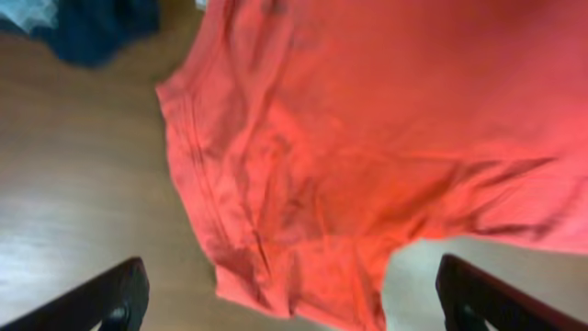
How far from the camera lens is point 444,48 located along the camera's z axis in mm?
301

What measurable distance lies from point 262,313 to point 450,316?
29.5 centimetres

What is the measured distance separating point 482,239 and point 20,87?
505 mm

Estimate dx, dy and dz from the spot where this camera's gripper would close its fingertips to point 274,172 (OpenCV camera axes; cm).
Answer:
(-2.0, -2.8, 21.0)

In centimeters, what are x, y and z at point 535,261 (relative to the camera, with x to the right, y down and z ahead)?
(31.2, 12.4, 38.4)

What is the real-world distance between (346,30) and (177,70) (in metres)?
0.162

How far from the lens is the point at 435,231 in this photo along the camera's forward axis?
0.347 meters

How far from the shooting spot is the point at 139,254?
0.305m

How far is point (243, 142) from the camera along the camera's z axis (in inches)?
11.54

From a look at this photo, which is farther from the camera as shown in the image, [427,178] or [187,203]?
[427,178]

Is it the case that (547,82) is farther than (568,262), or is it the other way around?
(568,262)

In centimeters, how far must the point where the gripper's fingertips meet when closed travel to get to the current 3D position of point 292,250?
24.0

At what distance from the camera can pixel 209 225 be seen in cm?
30.9

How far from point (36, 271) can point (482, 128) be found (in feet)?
1.603

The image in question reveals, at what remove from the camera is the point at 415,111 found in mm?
312

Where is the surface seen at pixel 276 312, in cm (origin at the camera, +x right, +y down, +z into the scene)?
(-2.1, 15.8, 32.3)

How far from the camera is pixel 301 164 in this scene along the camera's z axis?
0.307m

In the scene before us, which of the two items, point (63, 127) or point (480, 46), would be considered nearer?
point (63, 127)

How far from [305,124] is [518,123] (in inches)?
9.62

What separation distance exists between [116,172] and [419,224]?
325 mm

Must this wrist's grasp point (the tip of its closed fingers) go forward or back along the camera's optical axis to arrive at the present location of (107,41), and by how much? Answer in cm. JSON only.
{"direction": "forward", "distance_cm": 11.3}

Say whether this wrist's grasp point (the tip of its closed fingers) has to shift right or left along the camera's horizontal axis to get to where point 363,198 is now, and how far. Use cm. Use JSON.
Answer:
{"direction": "right", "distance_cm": 7.5}

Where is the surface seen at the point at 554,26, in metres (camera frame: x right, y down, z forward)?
(0.274, -0.148, 0.313)

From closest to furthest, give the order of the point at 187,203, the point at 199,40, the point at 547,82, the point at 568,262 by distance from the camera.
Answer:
the point at 199,40 → the point at 187,203 → the point at 547,82 → the point at 568,262

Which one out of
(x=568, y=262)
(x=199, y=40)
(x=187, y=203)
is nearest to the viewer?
(x=199, y=40)

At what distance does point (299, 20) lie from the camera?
10.83 inches

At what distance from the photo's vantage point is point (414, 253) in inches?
13.91
